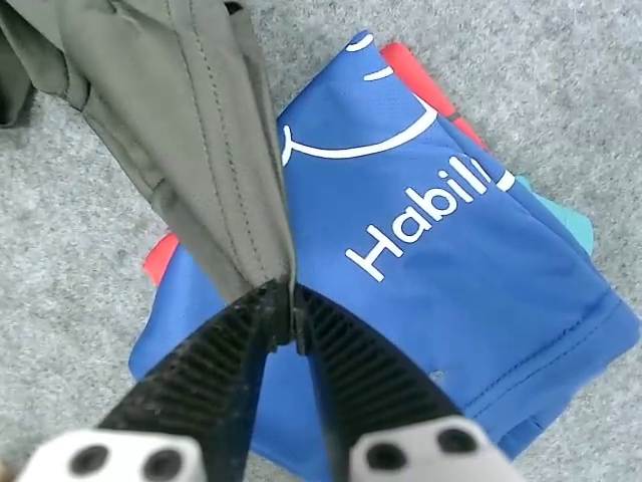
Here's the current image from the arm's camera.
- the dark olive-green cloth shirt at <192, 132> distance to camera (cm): 16.3
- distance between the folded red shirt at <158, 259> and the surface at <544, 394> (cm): 16.8
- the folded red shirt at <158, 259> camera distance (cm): 19.6
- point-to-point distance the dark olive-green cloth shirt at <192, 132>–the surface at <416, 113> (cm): 8.2
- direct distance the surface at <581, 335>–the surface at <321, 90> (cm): 13.4
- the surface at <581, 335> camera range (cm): 17.3
